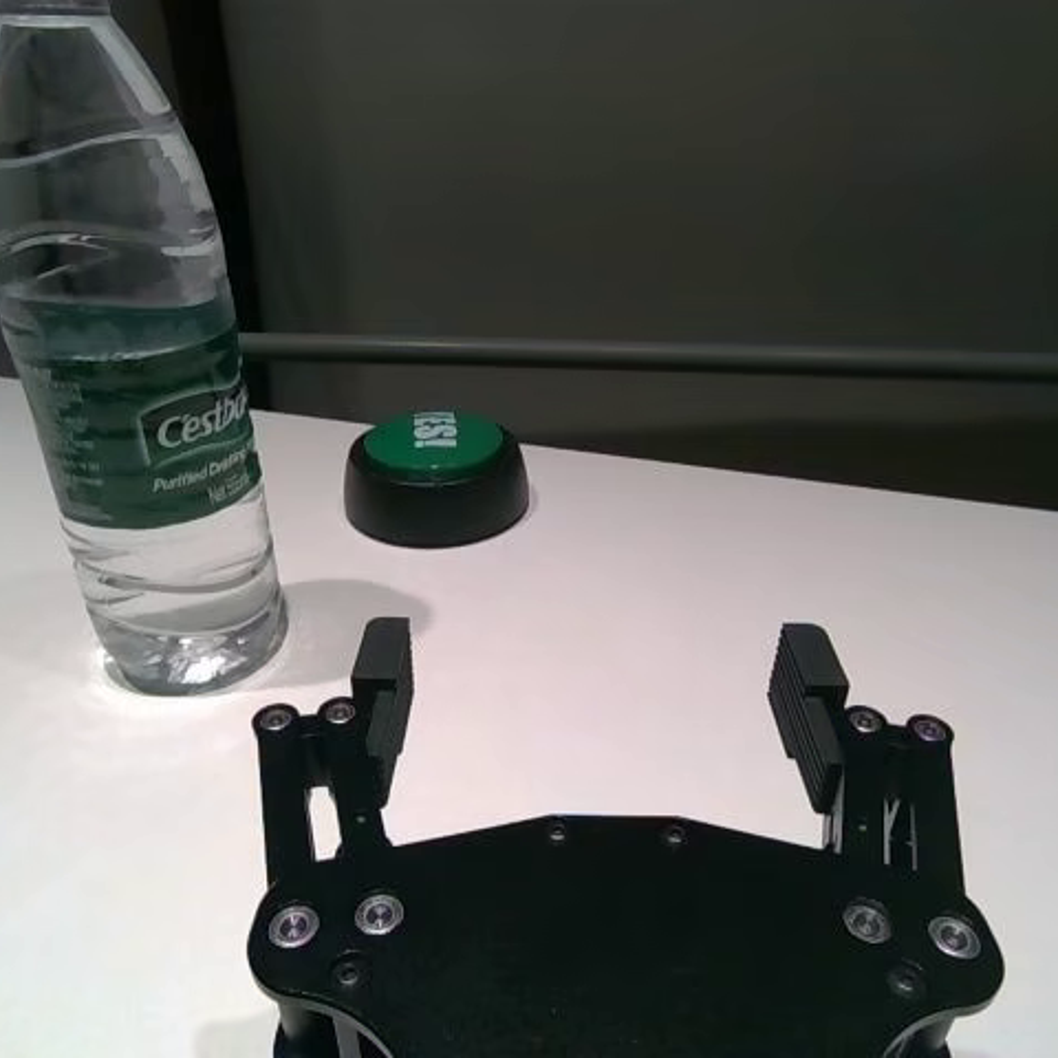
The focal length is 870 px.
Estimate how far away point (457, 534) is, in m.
0.37
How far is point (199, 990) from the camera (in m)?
0.20
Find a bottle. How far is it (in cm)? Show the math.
Pixel: (98, 232)
Edge pixels: (17, 366), (233, 312)
Size in the image = √((233 − 17)² + (366 − 312)²) = 223 px
Real size ≈ 5.7 cm
Depth = focal length × real size ÷ size in the image = 870 × 5.7 ÷ 223 = 22.2 cm
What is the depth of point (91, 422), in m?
0.23
